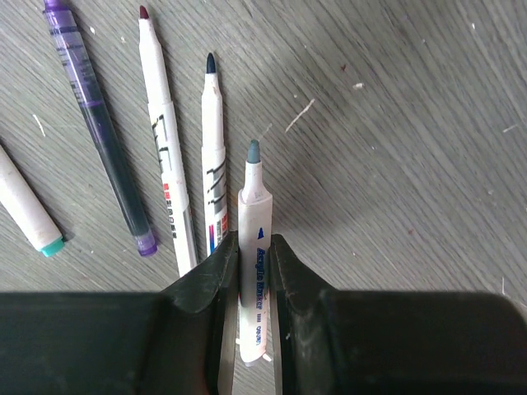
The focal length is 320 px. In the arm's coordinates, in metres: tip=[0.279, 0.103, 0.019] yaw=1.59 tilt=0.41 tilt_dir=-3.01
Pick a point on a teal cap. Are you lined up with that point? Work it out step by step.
Teal cap: pixel (52, 248)
Spot straight below the gripper: (254, 239)
Offset right in the picture ≈ -0.104 m
Offset up in the picture ≈ -0.013 m
Picture right, in the arm's axes = (cos(yaw), sin(yaw)) = (cos(1.59), sin(1.59)) = (-0.019, 1.000)
Picture up, in the arm's axes = (-sin(yaw), cos(yaw)) = (-1.000, -0.019)
Move = offset right × picture right + offset up × picture up = -0.104 × (-0.019, 1.000) + (-0.013) × (-1.000, -0.019) = (0.015, -0.104) m
Target = tip + move = (0.279, 0.103) + (0.015, -0.104) = (0.294, -0.001) m
Distance to move = √(0.015² + (-0.104)²) = 0.105 m
Lined up (within 0.02 m)? 0.105 ≥ 0.02, so no
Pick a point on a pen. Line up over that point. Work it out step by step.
Pen: pixel (59, 16)
Spot straight below the gripper: (254, 239)
Offset right in the picture ≈ -0.068 m
Offset up in the picture ≈ 0.091 m
Picture right, in the arm's axes = (cos(yaw), sin(yaw)) = (cos(1.59), sin(1.59)) = (-0.019, 1.000)
Picture up, in the arm's axes = (-sin(yaw), cos(yaw)) = (-1.000, -0.019)
Move = offset right × picture right + offset up × picture up = -0.068 × (-0.019, 1.000) + 0.091 × (-1.000, -0.019) = (-0.090, -0.070) m
Target = tip + move = (0.279, 0.103) + (-0.090, -0.070) = (0.189, 0.033) m
Distance to move = √((-0.090)² + (-0.070)²) = 0.114 m
Already lined up (within 0.02 m)? 0.114 ≥ 0.02, so no
